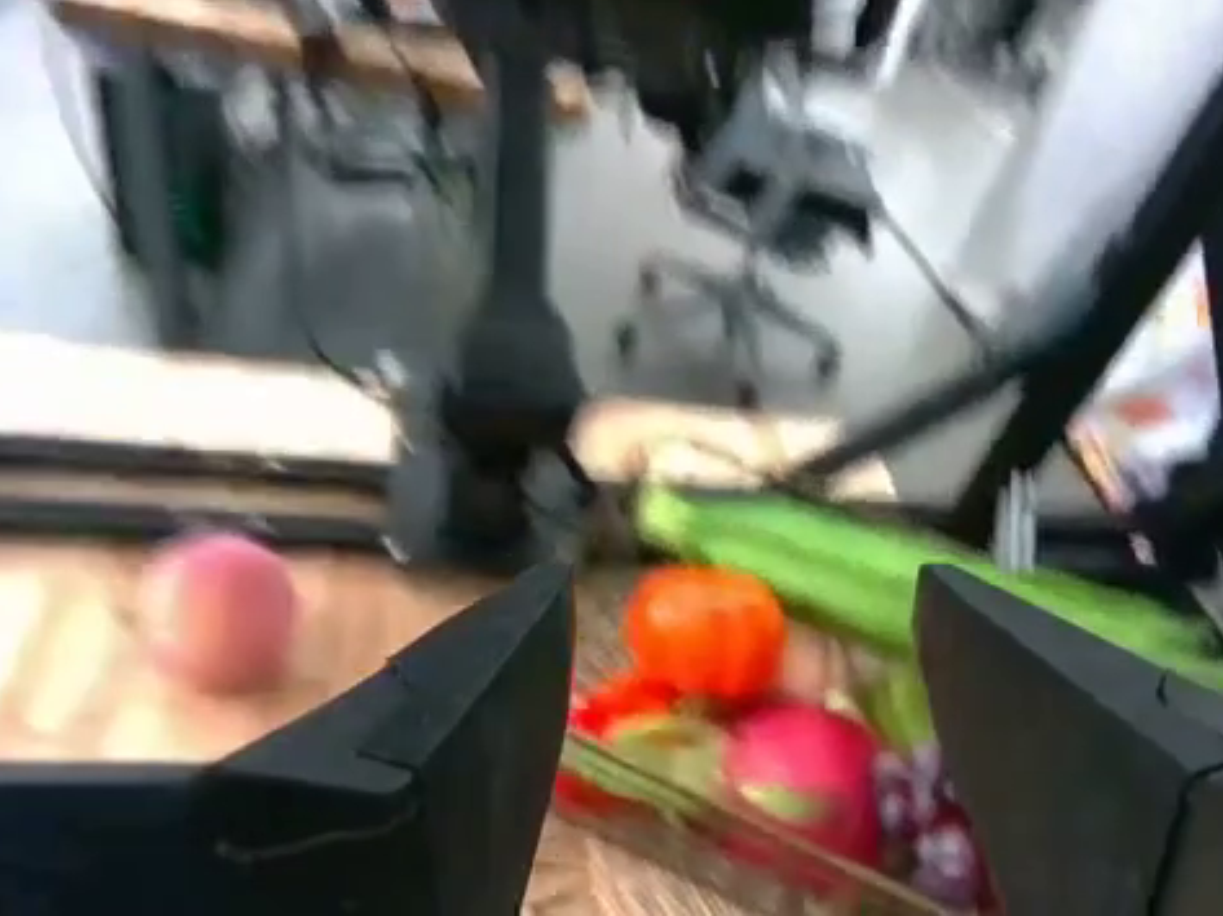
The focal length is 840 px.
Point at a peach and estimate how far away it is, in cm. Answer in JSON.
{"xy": [215, 609], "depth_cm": 42.2}
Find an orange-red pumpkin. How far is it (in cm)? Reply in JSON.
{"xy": [701, 627], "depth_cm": 41.2}
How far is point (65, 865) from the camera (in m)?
0.04
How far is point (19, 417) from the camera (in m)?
0.54
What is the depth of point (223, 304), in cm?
192.3
